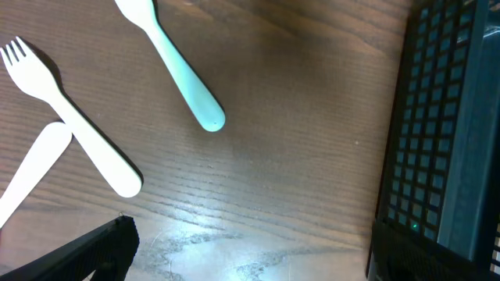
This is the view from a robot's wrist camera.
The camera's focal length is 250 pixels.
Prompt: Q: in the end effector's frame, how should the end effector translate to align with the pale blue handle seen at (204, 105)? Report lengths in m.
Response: left by 0.040 metres, up by 0.004 metres

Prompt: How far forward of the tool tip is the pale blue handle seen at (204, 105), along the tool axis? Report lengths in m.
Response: 0.138 metres

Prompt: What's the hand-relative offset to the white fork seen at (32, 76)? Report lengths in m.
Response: left by 0.177 metres, up by 0.030 metres, forward by 0.133 metres

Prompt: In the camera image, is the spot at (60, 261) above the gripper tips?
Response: no

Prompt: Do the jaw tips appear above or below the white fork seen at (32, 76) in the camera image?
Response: below

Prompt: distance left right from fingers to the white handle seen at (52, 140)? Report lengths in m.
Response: left by 0.166 metres

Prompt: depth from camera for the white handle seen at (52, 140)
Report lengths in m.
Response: 0.209 metres

